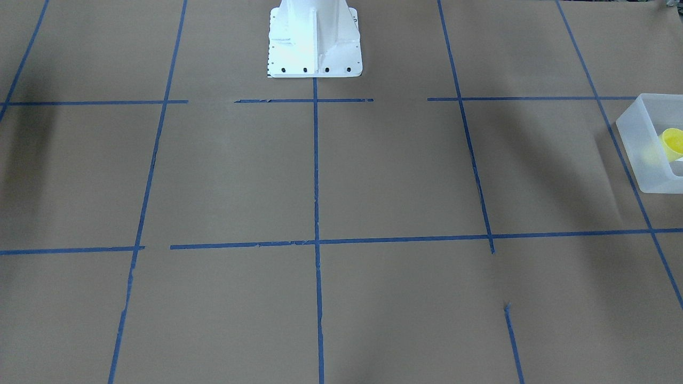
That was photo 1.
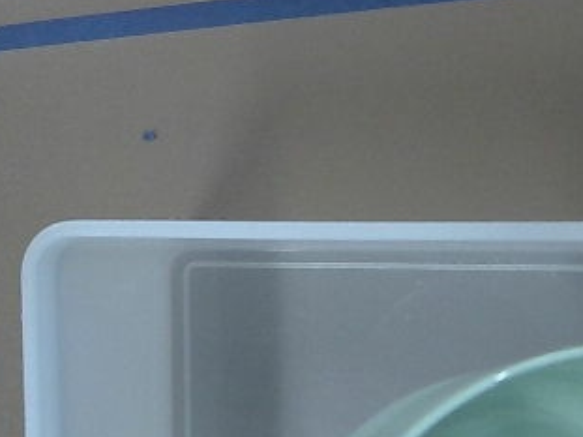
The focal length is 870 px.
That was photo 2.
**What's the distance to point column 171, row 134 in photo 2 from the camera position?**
32.6 cm.

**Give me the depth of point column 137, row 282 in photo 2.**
32.5 cm.

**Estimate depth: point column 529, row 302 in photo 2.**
30.5 cm.

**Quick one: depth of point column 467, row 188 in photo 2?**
31.0 cm.

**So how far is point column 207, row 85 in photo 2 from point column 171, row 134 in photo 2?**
2.3 cm.

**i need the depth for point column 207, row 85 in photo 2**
32.4 cm.

